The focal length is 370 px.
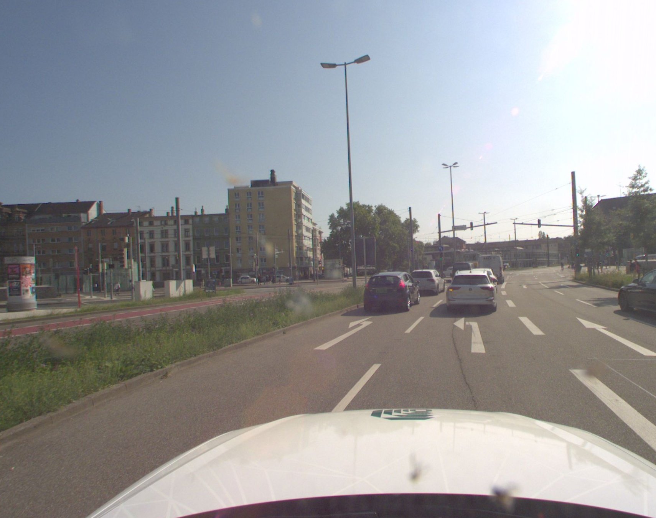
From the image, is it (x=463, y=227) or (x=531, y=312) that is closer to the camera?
(x=531, y=312)

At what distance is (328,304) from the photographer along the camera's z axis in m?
13.5

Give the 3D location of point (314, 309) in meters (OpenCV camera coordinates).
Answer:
(-0.32, 1.54, 11.73)

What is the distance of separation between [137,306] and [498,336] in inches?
757

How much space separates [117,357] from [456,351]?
17.8 ft

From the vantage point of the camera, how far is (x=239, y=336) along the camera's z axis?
8.19 m

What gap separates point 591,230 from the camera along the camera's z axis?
85.6 feet

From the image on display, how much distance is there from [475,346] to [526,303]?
8852 mm

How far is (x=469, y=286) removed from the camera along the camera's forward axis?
11551 mm

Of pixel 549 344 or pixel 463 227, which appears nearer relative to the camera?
pixel 549 344

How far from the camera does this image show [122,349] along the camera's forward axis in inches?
248

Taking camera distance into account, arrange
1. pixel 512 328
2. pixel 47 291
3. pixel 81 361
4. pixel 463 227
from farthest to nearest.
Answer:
1. pixel 47 291
2. pixel 463 227
3. pixel 512 328
4. pixel 81 361

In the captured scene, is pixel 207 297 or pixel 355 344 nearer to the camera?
pixel 355 344

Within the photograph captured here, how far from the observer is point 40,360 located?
6.13m

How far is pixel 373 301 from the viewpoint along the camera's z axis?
13.1 meters

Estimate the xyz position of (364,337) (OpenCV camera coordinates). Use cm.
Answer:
(88, 176, 843)

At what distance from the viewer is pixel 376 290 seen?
43.0 feet

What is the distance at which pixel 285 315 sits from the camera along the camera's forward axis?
10660 millimetres

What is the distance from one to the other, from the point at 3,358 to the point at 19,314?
19761 millimetres

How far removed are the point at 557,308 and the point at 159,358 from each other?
39.7 ft

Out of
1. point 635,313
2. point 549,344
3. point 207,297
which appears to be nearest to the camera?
point 549,344

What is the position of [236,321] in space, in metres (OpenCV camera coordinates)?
(-1.99, 1.41, 9.07)

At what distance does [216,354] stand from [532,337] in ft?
20.9
